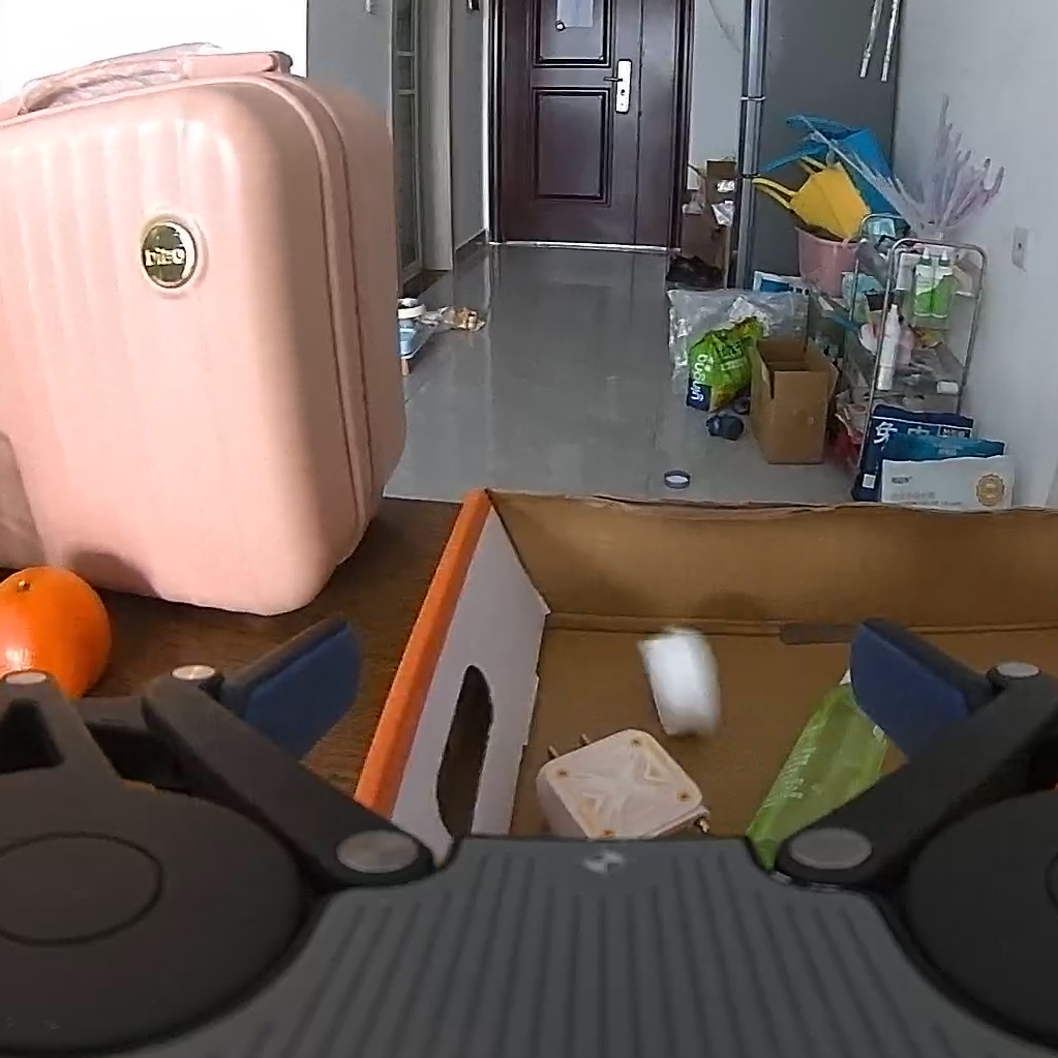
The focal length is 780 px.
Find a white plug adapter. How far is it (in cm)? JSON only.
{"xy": [620, 795], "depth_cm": 22.0}
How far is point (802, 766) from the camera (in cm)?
23.6
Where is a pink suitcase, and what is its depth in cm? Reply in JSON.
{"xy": [126, 366], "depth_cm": 26.5}
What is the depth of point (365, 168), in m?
0.318
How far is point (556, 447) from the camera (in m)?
2.258
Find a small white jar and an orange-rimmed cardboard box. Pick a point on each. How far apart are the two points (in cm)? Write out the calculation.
Small white jar: at (681, 683), depth ~ 29.0 cm
Orange-rimmed cardboard box: at (499, 605), depth ~ 29.1 cm
Difference across the image ~ 7.7 cm
Depth difference = 29.1 - 29.0 = 0.1 cm
Straight-line distance = sqrt(difference across the image**2 + depth difference**2) = sqrt(7.7**2 + 0.1**2) = 7.7 cm
